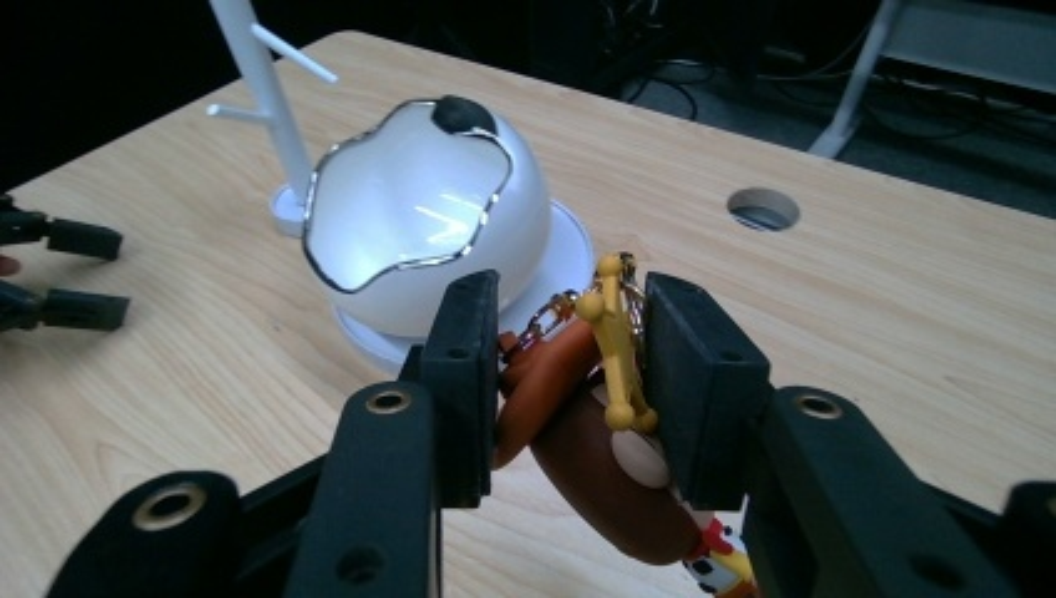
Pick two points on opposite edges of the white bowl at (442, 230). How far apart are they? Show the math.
Actual size ≈ 12.1 cm
Edges: (323, 281), (534, 157)
Apparent size = √((534 - 323)² + (281 - 157)²) = 245 px
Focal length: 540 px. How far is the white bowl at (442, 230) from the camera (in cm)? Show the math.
Distance = focal length × actual size / apparent size = 540 × 12.1 / 245 = 26.7 cm
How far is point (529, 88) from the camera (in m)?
0.52
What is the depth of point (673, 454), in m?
0.09
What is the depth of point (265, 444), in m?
0.29
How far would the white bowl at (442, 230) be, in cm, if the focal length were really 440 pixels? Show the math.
Distance = focal length × actual size / apparent size = 440 × 12.1 / 245 = 21.7 cm
